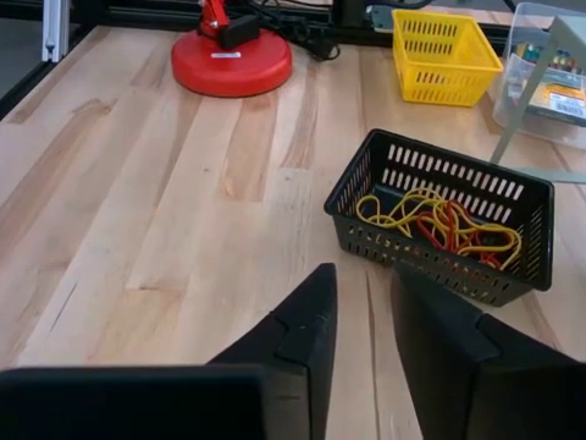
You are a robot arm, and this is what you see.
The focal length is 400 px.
Query: Gust hitting the yellow basket located at (448,65) on its centre-facing side: would it move left or right in the photo?
Result: right
Query: Is a small leftward camera yaw a good way to centre the yellow basket located at (448,65)?
Result: no
